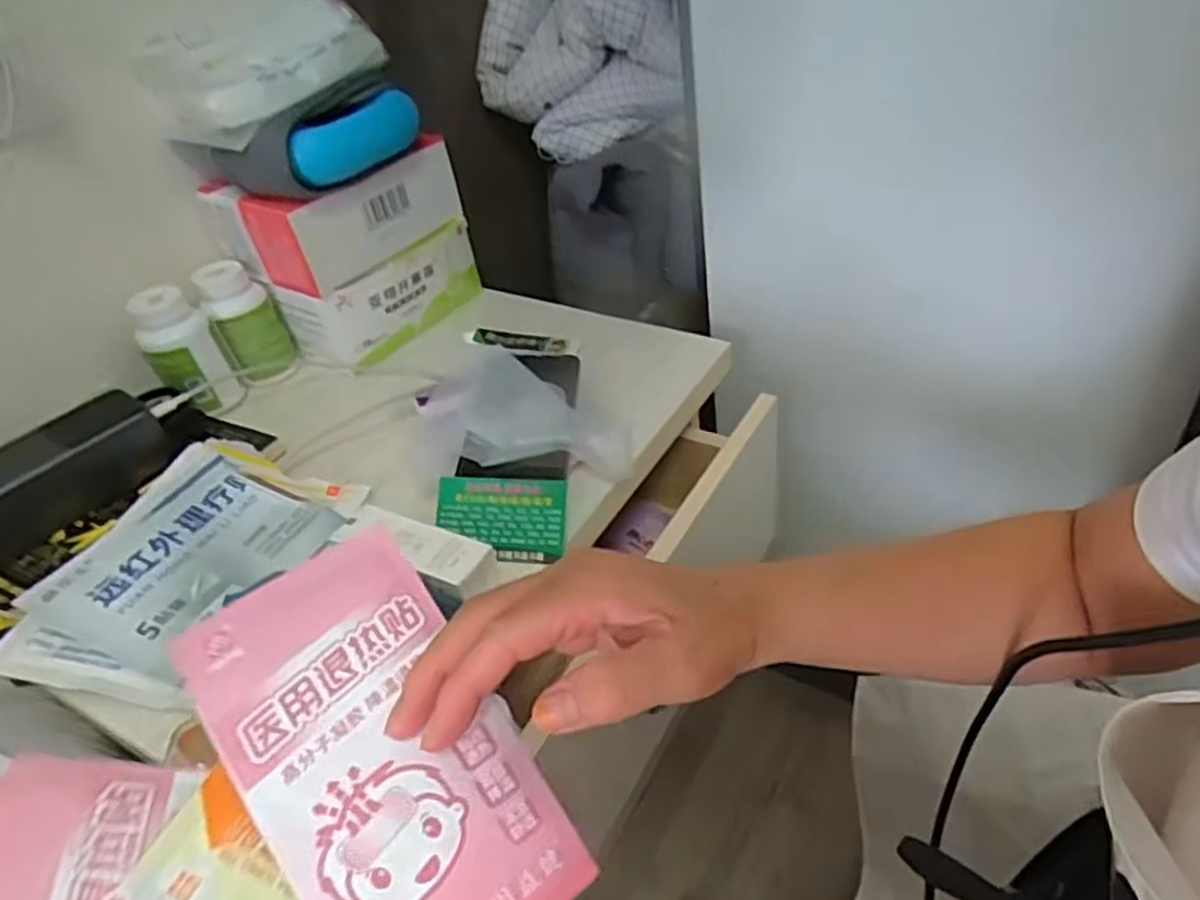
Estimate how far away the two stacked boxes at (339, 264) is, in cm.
67.9
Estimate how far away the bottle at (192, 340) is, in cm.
60.1
